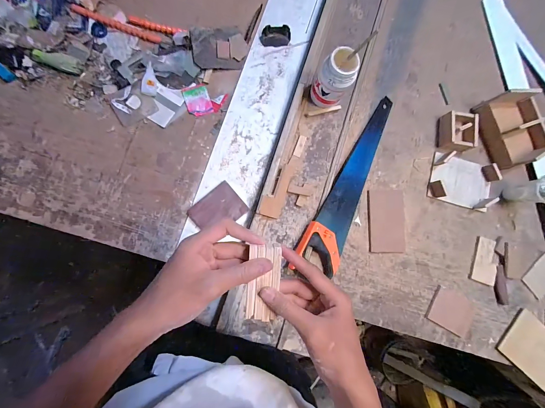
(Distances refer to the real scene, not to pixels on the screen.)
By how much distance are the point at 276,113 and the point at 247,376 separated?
0.548 metres

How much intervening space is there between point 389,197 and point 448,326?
13.83 inches

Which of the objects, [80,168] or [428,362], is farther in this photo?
[428,362]

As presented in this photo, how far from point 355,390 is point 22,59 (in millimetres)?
853

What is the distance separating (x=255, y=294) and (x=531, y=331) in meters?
0.796

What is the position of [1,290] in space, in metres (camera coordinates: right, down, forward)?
(-0.701, 0.225, 0.657)

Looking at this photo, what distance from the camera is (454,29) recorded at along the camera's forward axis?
73.9 centimetres

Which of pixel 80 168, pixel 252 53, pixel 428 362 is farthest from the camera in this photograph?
pixel 428 362

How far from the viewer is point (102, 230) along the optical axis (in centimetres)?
57.0

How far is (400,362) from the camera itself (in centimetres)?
113.2

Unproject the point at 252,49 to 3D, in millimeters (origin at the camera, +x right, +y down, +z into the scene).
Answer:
(-50, -391, 642)

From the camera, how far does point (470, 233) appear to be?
26.05 inches

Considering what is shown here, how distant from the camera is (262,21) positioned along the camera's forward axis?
659mm

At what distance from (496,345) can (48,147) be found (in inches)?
46.24

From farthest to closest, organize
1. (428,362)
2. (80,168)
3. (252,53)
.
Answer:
(428,362)
(252,53)
(80,168)

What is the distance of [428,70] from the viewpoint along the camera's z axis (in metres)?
0.697

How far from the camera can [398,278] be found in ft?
2.075

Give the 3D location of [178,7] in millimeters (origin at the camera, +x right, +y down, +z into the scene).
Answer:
(-234, -489, 631)

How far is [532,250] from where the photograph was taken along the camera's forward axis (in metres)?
0.681

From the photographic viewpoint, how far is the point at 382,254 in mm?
633

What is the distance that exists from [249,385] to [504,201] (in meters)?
0.765

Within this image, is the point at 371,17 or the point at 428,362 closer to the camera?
the point at 371,17

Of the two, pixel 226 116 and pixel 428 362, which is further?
pixel 428 362
